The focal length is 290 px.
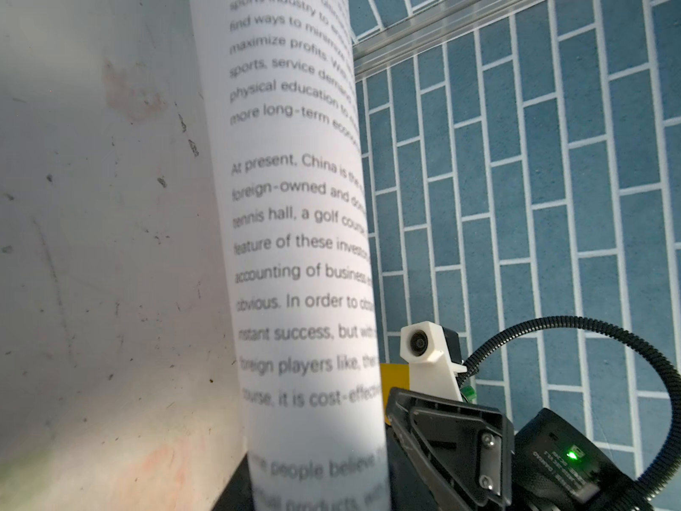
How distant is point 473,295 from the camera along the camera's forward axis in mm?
423

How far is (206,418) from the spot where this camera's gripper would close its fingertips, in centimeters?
9.5

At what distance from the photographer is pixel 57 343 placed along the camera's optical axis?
9.7 cm

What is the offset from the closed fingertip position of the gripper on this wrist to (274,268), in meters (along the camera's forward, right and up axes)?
(-0.029, -0.007, 0.055)

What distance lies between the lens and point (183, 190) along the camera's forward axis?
6.10 inches

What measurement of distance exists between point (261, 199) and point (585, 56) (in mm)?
499

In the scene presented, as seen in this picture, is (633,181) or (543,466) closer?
(543,466)

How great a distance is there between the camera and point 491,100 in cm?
42.6

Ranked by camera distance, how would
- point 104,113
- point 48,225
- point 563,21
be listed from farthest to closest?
point 563,21, point 104,113, point 48,225

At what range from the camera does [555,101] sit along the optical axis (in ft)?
1.301

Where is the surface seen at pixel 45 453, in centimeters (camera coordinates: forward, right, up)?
(8.9, -10.5, -6.6)

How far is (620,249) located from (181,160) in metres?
0.470

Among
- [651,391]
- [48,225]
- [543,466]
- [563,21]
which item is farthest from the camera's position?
[563,21]

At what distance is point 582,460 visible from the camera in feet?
0.589

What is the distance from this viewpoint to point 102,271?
0.375 ft

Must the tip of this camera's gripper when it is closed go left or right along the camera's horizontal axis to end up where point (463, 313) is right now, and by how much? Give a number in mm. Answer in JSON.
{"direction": "right", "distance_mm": 187}

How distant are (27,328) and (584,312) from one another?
50.2 centimetres

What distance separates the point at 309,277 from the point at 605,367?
1.520 feet

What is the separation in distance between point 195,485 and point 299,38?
7.44 inches

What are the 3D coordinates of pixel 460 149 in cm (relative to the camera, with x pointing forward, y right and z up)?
(43.9, 17.3, 14.1)

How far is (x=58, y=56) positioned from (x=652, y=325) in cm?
54.7

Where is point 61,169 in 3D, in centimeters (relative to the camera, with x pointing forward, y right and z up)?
(10.7, -10.9, 3.1)

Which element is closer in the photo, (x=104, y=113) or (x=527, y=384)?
(x=104, y=113)

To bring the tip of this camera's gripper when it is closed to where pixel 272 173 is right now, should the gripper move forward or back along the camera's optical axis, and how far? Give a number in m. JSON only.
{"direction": "back", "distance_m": 0.025}

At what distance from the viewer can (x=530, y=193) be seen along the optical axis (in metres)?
0.401

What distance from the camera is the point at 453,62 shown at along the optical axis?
44.8 cm
